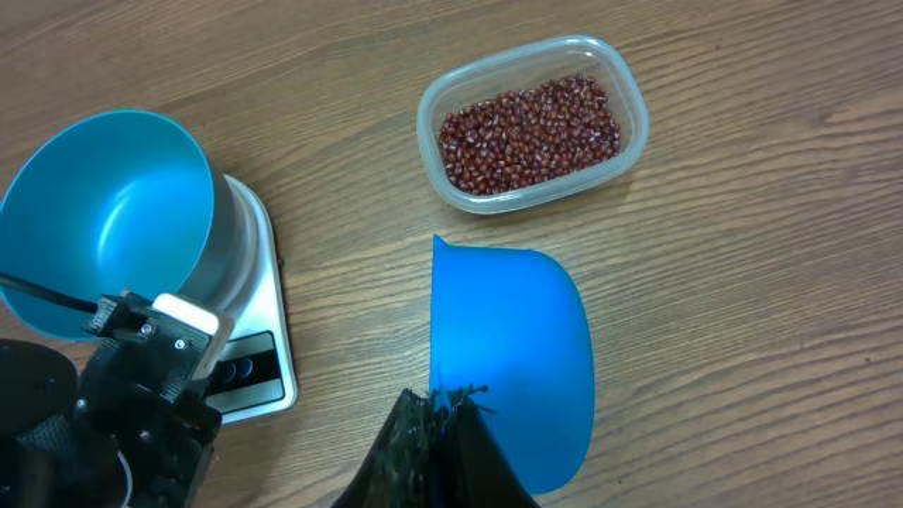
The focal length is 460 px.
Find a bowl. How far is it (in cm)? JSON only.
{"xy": [538, 62], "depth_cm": 35.2}
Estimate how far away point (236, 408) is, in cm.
36.0
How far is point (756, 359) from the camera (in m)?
0.338
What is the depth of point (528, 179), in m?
0.339
